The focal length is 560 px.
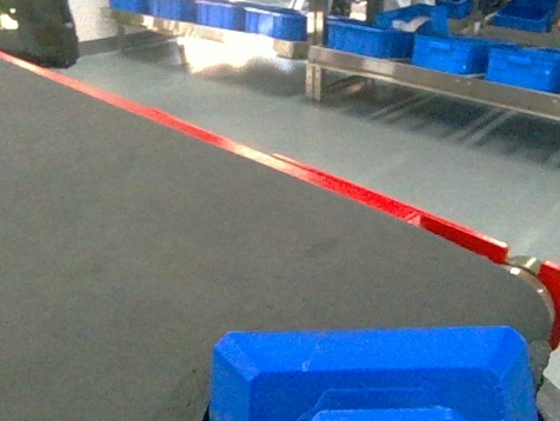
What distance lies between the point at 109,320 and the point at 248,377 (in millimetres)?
389

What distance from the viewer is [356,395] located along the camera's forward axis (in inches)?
2.60

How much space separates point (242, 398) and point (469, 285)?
447 millimetres

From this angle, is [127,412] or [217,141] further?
[217,141]

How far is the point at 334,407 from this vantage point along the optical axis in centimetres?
6.6

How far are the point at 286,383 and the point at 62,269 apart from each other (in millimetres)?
472

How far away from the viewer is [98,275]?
48.9 centimetres

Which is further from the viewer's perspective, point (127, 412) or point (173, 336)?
point (173, 336)

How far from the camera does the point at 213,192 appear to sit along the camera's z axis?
25.17 inches

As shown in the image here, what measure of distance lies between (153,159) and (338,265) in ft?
1.08

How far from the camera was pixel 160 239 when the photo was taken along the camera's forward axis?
548 millimetres

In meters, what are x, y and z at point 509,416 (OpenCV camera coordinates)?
(0.029, 0.026, 0.067)

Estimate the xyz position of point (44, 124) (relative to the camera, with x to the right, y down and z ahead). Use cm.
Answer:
(-33.8, -12.3, 83.7)

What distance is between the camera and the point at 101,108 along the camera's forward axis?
2.953ft

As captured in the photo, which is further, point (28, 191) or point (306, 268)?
point (28, 191)

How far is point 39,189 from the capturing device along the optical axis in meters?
0.65

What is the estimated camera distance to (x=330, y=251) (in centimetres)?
52.6

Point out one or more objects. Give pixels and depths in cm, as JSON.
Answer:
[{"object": "dark conveyor belt", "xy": [73, 280], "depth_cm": 48.3}]
